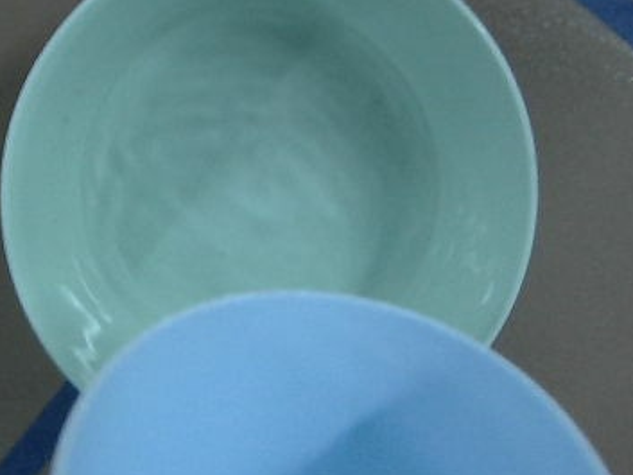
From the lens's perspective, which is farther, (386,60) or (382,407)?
(386,60)

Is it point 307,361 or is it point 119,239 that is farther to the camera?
point 119,239

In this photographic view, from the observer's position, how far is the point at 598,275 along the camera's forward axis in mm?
240

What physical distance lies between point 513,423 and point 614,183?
4.36 inches

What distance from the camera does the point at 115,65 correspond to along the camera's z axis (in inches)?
7.93

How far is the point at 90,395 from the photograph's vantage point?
133 millimetres

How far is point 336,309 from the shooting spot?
14.6 centimetres

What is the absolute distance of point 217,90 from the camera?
21.6 cm

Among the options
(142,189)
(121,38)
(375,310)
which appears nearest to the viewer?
(375,310)

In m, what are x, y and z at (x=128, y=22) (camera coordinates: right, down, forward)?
(-0.044, -0.051, 0.189)

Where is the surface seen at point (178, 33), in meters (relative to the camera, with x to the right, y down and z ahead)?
(-0.035, -0.052, 0.207)

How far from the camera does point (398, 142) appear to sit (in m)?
0.221

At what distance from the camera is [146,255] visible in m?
0.219

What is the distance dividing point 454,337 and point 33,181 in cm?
10.0

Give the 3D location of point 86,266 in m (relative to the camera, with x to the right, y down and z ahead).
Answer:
(-0.059, 0.008, 0.209)

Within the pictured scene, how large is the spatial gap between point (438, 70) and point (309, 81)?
36 mm

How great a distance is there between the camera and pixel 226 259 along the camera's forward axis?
0.222 meters

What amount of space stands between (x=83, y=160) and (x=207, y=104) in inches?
1.40

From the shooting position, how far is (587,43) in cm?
23.2

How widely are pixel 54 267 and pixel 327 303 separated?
8.0 cm

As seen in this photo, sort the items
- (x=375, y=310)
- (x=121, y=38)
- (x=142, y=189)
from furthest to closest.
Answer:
(x=142, y=189) → (x=121, y=38) → (x=375, y=310)

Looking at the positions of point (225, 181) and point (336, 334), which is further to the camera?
point (225, 181)

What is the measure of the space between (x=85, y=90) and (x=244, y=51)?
1.75 inches
